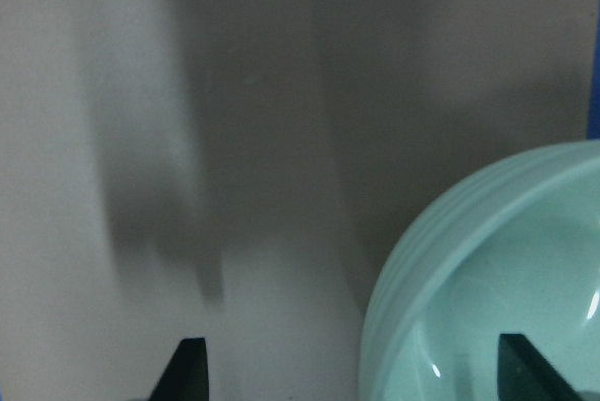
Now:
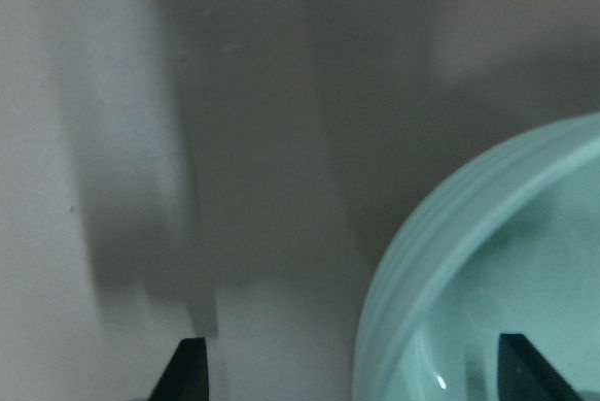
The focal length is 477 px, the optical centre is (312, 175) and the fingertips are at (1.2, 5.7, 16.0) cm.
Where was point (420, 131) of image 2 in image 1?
[418, 149]
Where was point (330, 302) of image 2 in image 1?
[336, 298]
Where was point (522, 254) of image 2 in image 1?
[510, 258]
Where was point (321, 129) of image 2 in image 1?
[328, 144]
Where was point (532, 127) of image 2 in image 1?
[523, 150]
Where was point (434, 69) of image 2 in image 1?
[431, 95]
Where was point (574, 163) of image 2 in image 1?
[560, 183]
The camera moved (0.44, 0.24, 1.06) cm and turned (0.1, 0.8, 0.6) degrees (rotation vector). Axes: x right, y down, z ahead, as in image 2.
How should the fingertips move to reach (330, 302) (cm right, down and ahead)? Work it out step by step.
In image 1: (336, 298)
Lens distortion: small, but there's too little parallax to triangulate reliably
Depth ≈ 16.3 cm
Right of the camera = (x - centre x) × depth / focal length = (330 - 312) × 16.3 / 477 = 0.6 cm
Down from the camera = (y - centre y) × depth / focal length = (302 - 175) × 16.3 / 477 = 4.3 cm
From the fingertips = (right, down, depth) - fingertips = (0.6, 4.3, 16.3) - (1.2, 5.7, 16.0) = (-0.6, -1.4, 0.3) cm
Between the fingers? maybe
